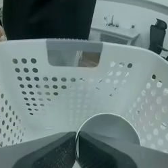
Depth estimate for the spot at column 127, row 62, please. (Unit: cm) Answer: 15.3 centimeters.
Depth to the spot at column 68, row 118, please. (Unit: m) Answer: 0.221 meters.
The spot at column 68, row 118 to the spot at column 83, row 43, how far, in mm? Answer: 164 millimeters.
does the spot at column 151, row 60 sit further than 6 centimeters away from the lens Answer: Yes.
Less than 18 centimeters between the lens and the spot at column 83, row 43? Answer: Yes.
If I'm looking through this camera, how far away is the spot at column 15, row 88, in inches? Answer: 6.4 inches.
